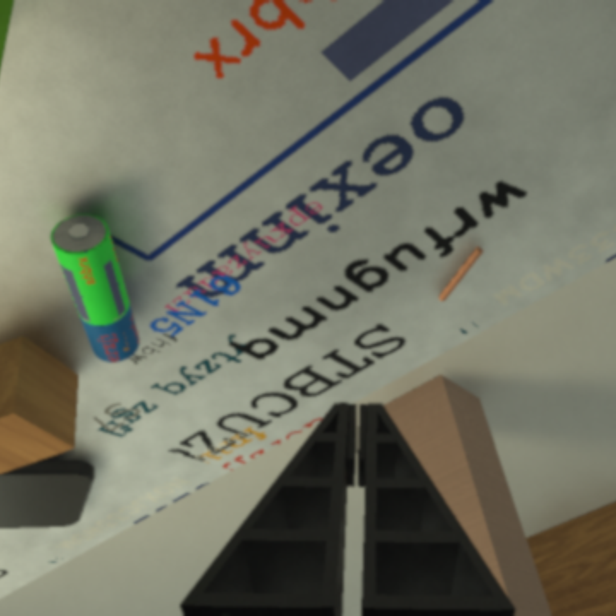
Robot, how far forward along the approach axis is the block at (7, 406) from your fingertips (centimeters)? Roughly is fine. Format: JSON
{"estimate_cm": 7}
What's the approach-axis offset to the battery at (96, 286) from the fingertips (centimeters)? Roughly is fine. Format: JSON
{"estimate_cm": 8}
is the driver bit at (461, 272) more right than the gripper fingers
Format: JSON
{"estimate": true}
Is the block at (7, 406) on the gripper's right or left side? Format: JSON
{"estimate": "left"}
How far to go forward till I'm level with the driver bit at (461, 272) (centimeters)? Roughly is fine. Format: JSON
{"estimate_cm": 14}
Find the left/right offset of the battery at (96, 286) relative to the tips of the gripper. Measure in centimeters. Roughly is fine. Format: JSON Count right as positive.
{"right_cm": -9}
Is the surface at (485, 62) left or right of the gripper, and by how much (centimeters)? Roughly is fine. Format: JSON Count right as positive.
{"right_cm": 4}
